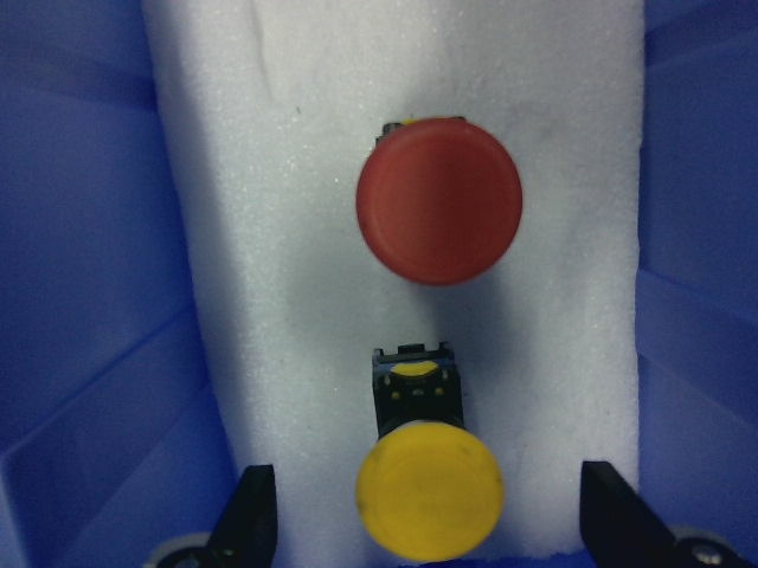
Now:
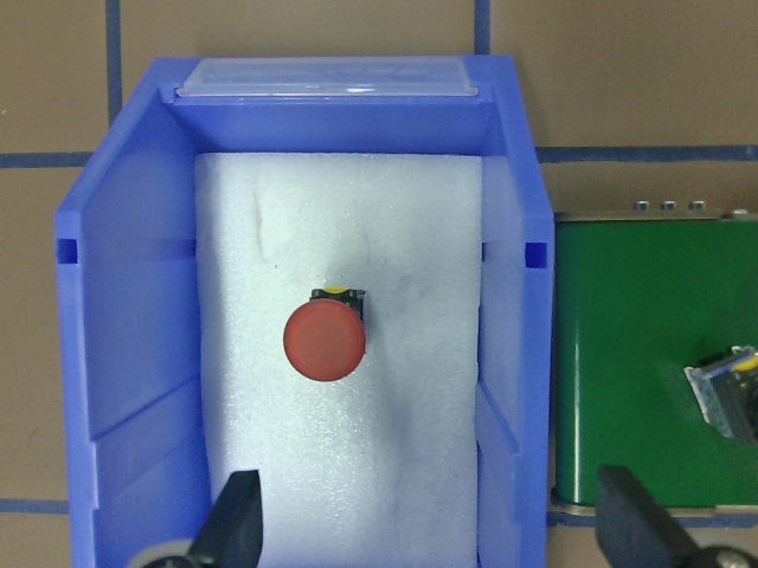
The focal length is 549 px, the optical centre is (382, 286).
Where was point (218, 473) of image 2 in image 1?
[245, 450]
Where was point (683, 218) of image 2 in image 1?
out of view
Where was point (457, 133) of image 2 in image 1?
out of view
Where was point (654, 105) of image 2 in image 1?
out of view
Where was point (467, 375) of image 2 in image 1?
[623, 260]
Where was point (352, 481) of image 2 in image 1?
hidden
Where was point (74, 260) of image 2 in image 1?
out of view
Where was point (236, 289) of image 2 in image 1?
[235, 156]
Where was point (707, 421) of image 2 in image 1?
out of view
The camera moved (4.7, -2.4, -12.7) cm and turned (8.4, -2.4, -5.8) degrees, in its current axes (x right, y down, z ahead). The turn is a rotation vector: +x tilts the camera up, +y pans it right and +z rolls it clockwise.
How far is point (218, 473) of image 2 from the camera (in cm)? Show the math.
Same point in image 1: (245, 450)
Lens distortion: small
With the camera's turn undone = (245, 450) rotated by (-8.4, 2.4, 5.8) degrees = (242, 525)
Disparity in y = 525 - 473 = 52 px
Pixels from centre = 525 - 286 = 239 px
Depth = (focal length * move down - pixels from centre * move ahead) / disparity = (549 * (-2.4) - 239 * (-12.7)) / 52 = (-1317.6 - (-3035.3)) / 52 = 1717.7 / 52 = 33.0 cm
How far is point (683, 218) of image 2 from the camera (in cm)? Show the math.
Same point in image 1: out of view, so can't triangulate
Depth ~ 27.8 cm
